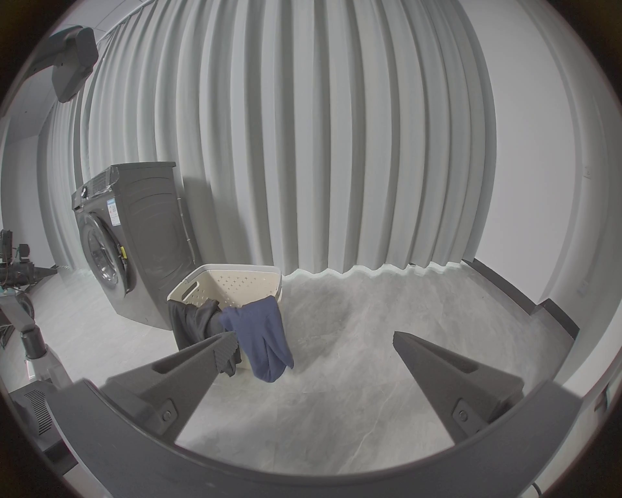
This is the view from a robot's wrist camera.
estimated depth of the surface at <444, 171> (cm) = 87.2
estimated depth of the surface at <253, 319> (cm) = 39.8
estimated depth of the surface at <214, 227> (cm) = 107.7
estimated depth of the surface at <263, 177> (cm) = 95.4
